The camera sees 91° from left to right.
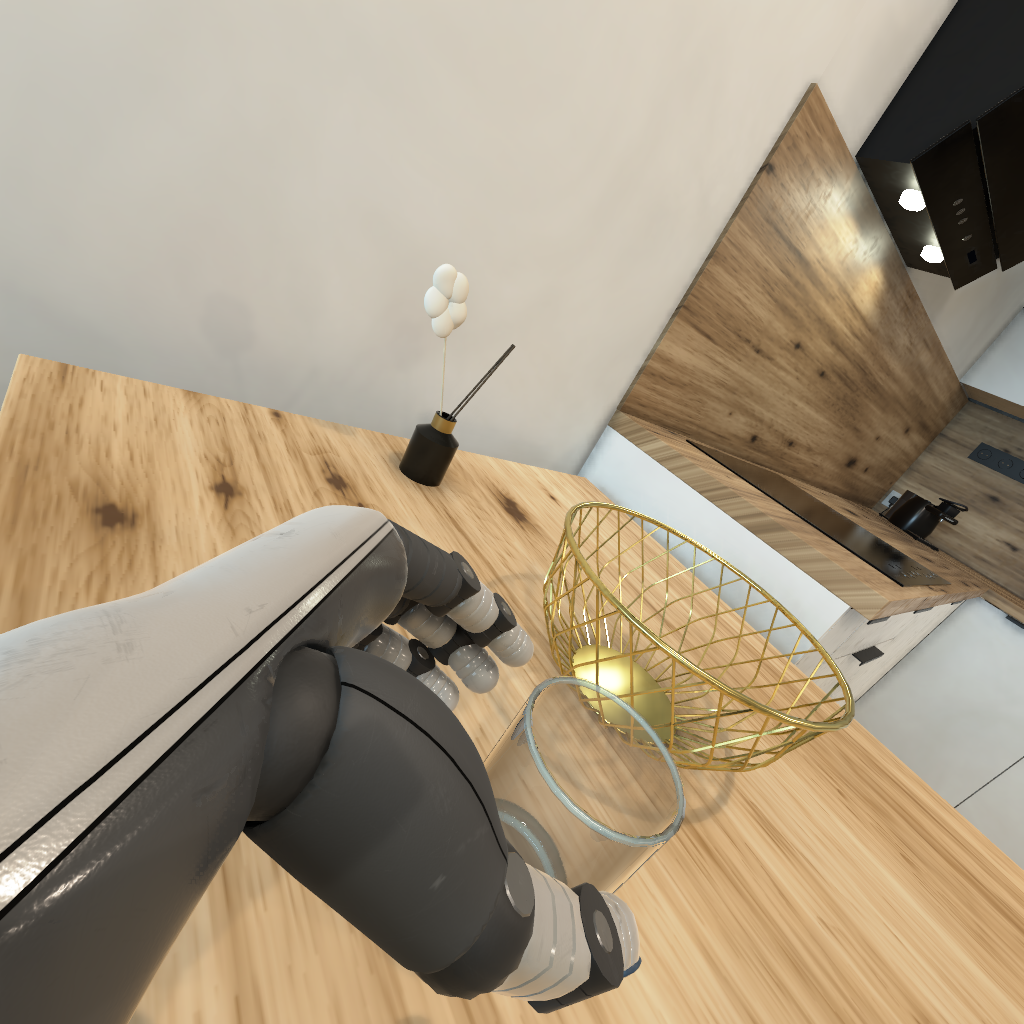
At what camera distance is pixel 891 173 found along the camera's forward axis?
3.294 ft

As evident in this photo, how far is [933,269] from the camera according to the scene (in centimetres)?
130.3

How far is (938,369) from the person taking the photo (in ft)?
6.270

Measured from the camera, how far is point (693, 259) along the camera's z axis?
955 millimetres

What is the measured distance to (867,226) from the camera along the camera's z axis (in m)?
1.154

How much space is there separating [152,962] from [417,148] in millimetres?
753

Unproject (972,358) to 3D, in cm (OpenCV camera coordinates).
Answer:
(191.7, -63.9, 206.7)

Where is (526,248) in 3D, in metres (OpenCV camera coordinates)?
(0.022, -0.407, 0.767)

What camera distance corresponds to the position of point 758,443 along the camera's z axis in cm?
151.1

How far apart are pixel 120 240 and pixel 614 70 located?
657 millimetres

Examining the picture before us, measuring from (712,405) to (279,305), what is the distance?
1021mm

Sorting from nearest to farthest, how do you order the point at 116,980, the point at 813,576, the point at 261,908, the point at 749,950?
the point at 116,980 < the point at 261,908 < the point at 749,950 < the point at 813,576

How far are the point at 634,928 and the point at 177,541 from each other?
371 mm

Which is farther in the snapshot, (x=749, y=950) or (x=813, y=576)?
(x=813, y=576)

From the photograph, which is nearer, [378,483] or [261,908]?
[261,908]

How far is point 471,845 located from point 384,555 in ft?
0.255

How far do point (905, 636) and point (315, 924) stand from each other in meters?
1.854

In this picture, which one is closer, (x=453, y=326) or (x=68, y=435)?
(x=68, y=435)

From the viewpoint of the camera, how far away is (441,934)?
0.327ft

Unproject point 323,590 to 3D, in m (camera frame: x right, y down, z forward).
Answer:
(-0.043, 0.018, 0.113)

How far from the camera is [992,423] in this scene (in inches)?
89.58

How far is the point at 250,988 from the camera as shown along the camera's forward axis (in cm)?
19.3

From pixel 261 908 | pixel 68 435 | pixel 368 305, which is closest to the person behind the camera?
pixel 261 908
